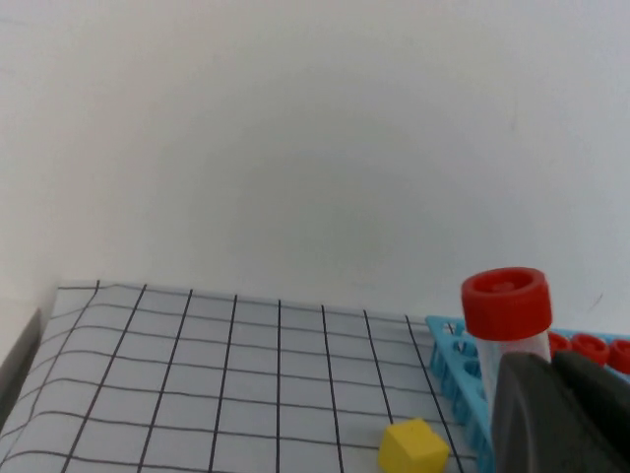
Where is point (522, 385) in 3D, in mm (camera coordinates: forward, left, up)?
(99, -34, -23)

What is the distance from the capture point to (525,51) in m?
0.59

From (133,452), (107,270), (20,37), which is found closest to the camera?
(133,452)

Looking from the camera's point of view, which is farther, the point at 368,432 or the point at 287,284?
the point at 287,284

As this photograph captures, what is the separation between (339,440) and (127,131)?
0.37m

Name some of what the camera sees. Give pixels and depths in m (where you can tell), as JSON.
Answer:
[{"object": "red-capped tube", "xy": [505, 301]}, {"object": "yellow cube", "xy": [412, 448], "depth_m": 0.453}]

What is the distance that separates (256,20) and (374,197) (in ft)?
0.71

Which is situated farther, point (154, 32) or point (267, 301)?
point (267, 301)

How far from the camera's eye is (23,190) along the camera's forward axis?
0.64 meters

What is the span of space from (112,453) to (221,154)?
0.31 meters

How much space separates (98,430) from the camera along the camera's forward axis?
1.539 ft

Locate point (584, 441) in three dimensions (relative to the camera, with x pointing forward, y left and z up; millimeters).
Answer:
(78, -35, -26)

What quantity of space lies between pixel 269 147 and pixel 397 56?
156 mm

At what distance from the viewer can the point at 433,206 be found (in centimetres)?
65.6

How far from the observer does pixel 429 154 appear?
2.067ft

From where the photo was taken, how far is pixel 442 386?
0.61 metres

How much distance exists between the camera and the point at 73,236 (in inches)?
26.10

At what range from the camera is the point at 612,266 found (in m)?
0.70
